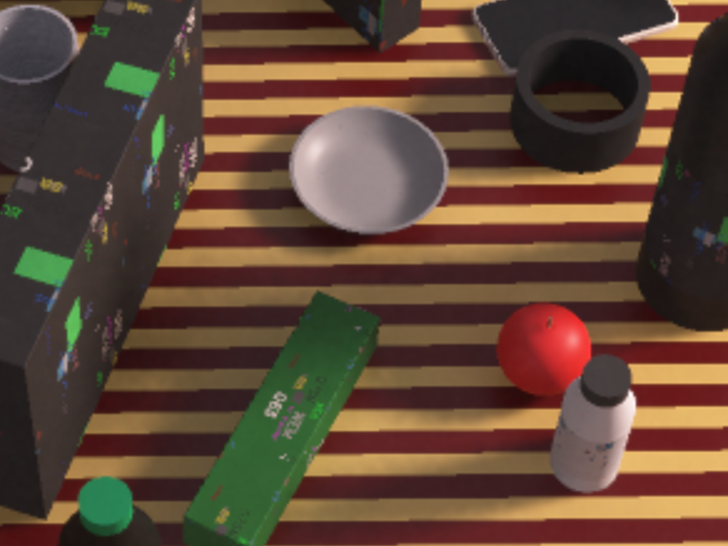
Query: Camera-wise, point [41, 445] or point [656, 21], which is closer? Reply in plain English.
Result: point [41, 445]
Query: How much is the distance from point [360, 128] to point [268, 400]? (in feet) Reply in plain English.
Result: roughly 0.8 feet
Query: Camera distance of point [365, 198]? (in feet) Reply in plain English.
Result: Maybe 5.1 feet.
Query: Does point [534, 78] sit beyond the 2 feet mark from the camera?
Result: yes
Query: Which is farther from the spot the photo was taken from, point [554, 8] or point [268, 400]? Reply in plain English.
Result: The more distant is point [554, 8].
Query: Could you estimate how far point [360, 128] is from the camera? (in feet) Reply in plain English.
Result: Its depth is about 5.2 feet.
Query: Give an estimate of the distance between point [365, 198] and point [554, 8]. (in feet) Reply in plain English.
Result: I get 0.7 feet.
